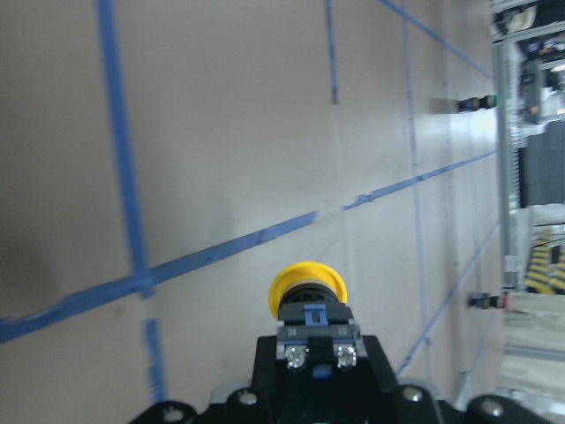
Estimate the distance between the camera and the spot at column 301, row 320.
Approx. 6.2in
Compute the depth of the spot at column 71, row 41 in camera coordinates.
Approx. 7.4in
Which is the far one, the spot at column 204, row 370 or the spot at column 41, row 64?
The spot at column 204, row 370
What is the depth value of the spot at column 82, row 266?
Approx. 7.5in
